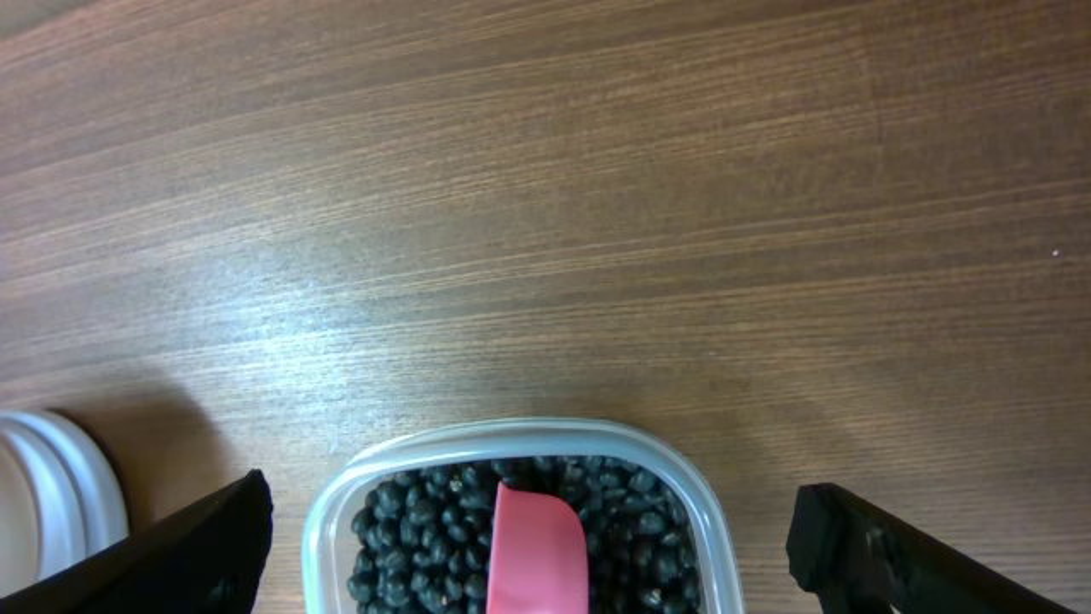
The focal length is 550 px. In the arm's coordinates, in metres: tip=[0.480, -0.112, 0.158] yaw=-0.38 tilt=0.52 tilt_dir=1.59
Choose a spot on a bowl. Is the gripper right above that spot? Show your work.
Bowl: at (513, 437)
Where the gripper would land: (603, 421)
Error right in the image ≈ -0.033 m
Error up in the image ≈ -0.008 m
Image right, in the arm's axes = (cos(yaw), sin(yaw)) = (cos(-0.38), sin(-0.38)) = (0.929, -0.371)
Image up, in the arm's axes = (-sin(yaw), cos(yaw)) = (0.371, 0.929)
Move = error right × image right + error up × image up = -0.033 × (0.929, -0.371) + (-0.008) × (0.371, 0.929) = (-0.034, 0.005) m
Target = tip + move = (0.480, -0.112) + (-0.034, 0.005) = (0.446, -0.107) m
Distance to move = √((-0.034)² + 0.005²) = 0.034 m
Lined up (within 0.02 m)? 0.034 ≥ 0.02, so no
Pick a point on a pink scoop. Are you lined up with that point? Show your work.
Pink scoop: at (539, 543)
Where the gripper would land: (603, 421)
Error right in the image ≈ -0.022 m
Error up in the image ≈ -0.044 m
Image right, in the arm's axes = (cos(yaw), sin(yaw)) = (cos(-0.38), sin(-0.38)) = (0.929, -0.371)
Image up, in the arm's axes = (-sin(yaw), cos(yaw)) = (0.371, 0.929)
Move = error right × image right + error up × image up = -0.022 × (0.929, -0.371) + (-0.044) × (0.371, 0.929) = (-0.037, -0.033) m
Target = tip + move = (0.480, -0.112) + (-0.037, -0.033) = (0.443, -0.145) m
Distance to move = √((-0.037)² + (-0.033)²) = 0.050 m
Lined up (within 0.02 m)? 0.050 ≥ 0.02, so no
